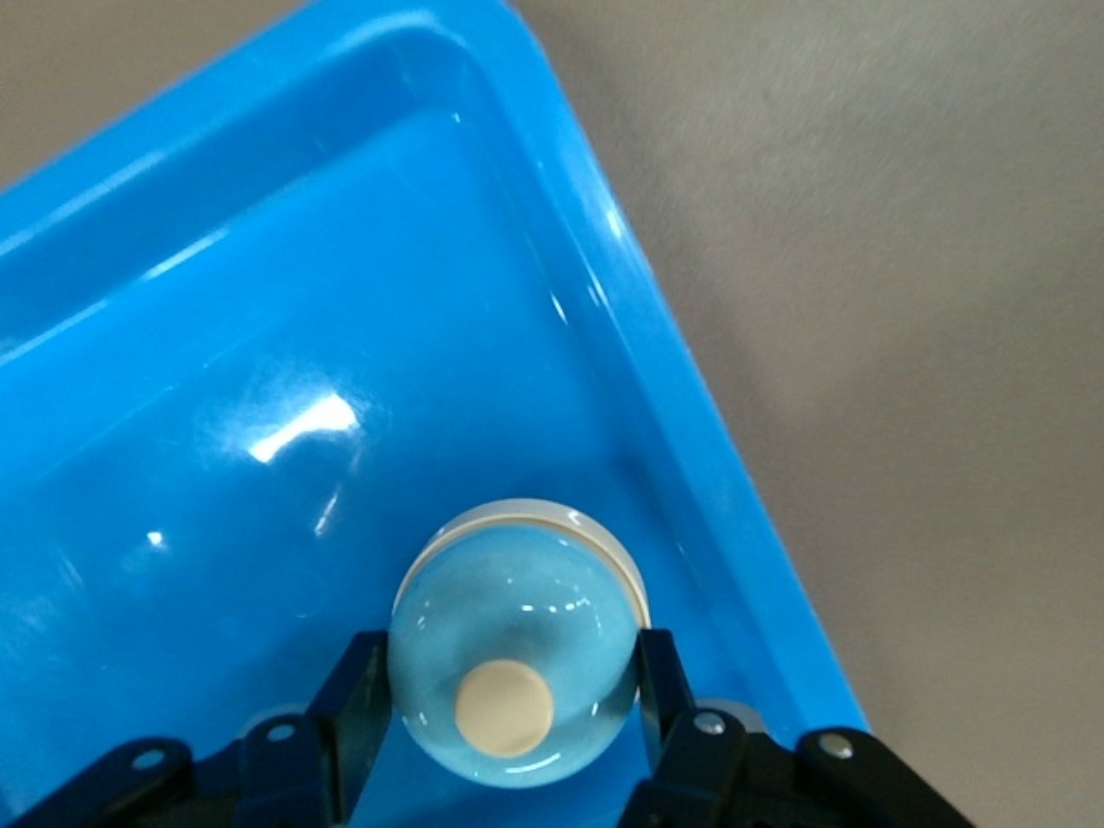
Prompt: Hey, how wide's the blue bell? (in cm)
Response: 5 centimetres.

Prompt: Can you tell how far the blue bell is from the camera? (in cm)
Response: 13 centimetres.

